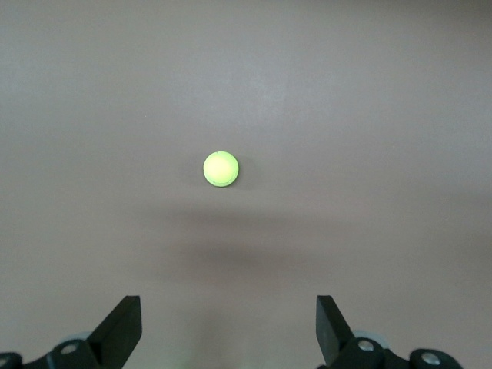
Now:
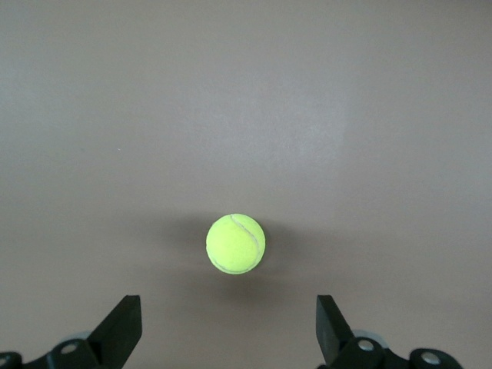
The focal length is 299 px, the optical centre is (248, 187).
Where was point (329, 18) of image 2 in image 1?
[272, 22]
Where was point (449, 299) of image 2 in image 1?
[354, 197]
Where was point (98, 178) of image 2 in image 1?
[133, 134]
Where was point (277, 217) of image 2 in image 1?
[246, 152]
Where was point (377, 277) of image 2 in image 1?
[310, 186]
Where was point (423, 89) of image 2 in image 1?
[333, 66]
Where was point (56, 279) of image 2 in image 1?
[111, 199]
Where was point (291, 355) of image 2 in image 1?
[260, 237]
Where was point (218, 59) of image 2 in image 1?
[203, 53]
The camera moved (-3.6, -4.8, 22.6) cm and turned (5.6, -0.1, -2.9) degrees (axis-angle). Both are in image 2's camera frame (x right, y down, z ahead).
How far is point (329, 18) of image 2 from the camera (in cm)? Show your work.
Same point in image 1: (272, 22)
Lens distortion: small
Corrected for the turn = (272, 22) rotated by (-5.6, 0.1, 2.9) degrees = (279, 60)
Parallax in x = 279 - 329 = -50 px
Pixels from centre = 279 - 248 = 31 px
Depth = (focal length · move right - pixels from centre · move ahead) / parallax = (299 · (-3.6) - 31 · 22.6) / (-50) = (-1076.4 - 700.6) / (-50) = -1777 / (-50) = 35.5 cm
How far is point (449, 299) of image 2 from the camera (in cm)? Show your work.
Same point in image 1: (354, 197)
Lens distortion: small
Corrected for the turn = (354, 197) rotated by (-5.6, 0.1, 2.9) degrees = (354, 232)
Parallax in x = 354 - 449 = -95 px
Pixels from centre = 354 - 248 = 106 px
Depth = (focal length · move right - pixels from centre · move ahead) / parallax = (299 · (-3.6) - 106 · 22.6) / (-95) = (-1076.4 - 2395.6) / (-95) = -3472 / (-95) = 36.5 cm
